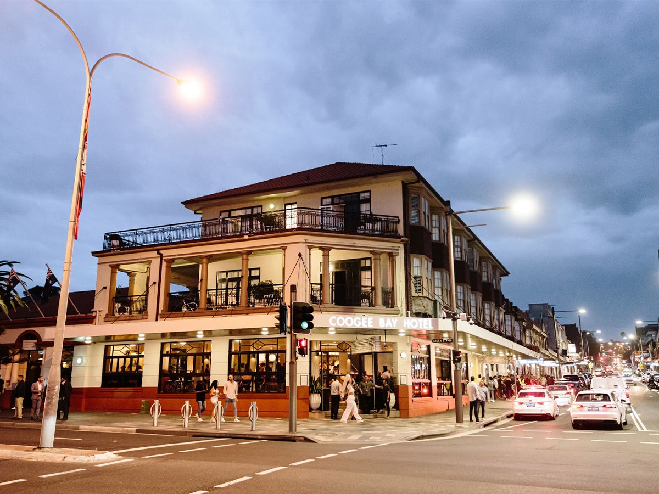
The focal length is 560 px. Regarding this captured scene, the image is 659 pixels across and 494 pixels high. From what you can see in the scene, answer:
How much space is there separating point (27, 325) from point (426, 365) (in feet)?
77.0

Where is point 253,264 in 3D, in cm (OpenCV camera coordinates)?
(-414, 95, 3070)

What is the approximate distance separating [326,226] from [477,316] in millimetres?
18978

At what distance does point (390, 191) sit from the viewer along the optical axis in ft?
96.8

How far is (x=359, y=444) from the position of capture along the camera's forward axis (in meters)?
15.2

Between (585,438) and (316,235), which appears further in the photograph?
(316,235)

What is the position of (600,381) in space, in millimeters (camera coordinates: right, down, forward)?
(15579, 7718, 32219)

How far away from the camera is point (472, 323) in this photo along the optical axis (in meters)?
28.1

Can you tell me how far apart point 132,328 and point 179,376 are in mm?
3555

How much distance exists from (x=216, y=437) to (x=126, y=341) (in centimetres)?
1359

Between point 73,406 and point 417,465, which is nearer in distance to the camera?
point 417,465

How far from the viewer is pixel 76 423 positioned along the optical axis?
69.2 ft

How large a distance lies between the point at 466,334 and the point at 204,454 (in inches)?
787

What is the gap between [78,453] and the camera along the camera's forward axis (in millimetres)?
11930

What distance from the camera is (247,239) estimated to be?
27.8m

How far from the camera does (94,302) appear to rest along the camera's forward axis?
30781 mm

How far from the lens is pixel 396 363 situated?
2650 cm

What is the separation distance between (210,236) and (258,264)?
2.95 meters

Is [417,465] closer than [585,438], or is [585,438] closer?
[417,465]

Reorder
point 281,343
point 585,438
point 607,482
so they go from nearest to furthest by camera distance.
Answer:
point 607,482 < point 585,438 < point 281,343

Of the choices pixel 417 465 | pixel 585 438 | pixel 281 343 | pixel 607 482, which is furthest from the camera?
pixel 281 343

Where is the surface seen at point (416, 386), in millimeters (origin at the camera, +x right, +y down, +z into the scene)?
(4244, 6788, 27328)

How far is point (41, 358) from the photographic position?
108 ft
